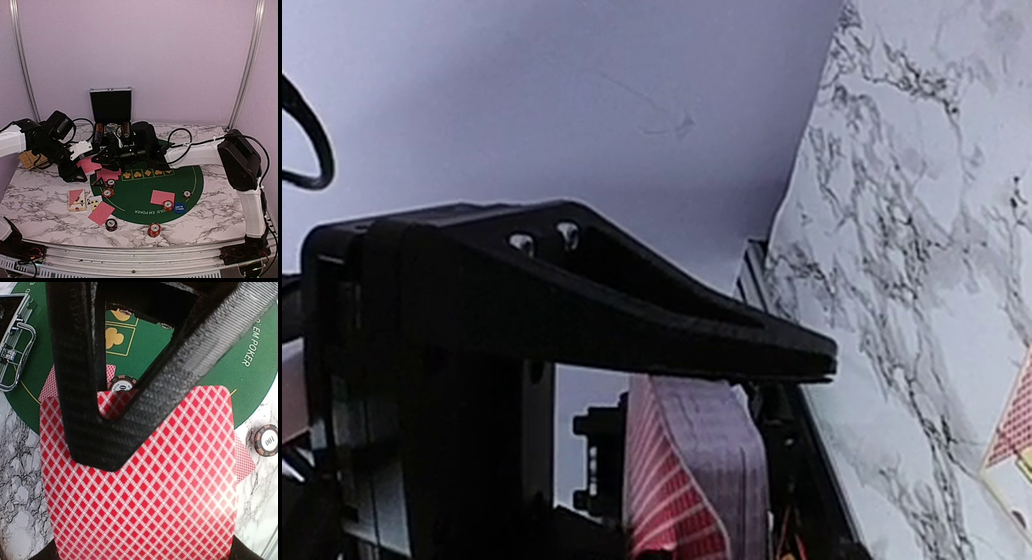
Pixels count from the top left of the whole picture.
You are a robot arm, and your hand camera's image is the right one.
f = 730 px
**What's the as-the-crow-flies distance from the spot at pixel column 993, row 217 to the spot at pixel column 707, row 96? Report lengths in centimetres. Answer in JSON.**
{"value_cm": 30.6}

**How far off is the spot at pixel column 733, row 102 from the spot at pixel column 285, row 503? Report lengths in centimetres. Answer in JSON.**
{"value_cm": 51.0}

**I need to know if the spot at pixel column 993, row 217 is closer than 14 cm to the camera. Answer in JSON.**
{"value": false}

